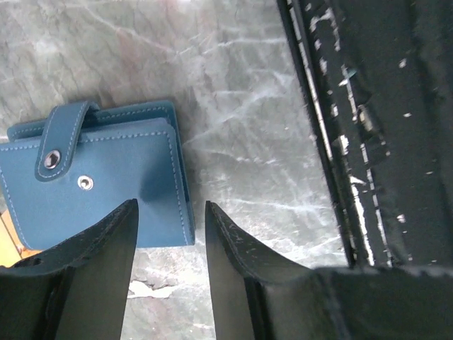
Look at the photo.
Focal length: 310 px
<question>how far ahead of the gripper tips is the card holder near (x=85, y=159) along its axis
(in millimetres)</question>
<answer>23mm.</answer>
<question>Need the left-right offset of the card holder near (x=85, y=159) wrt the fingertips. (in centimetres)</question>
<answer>Left: 4.5cm.</answer>
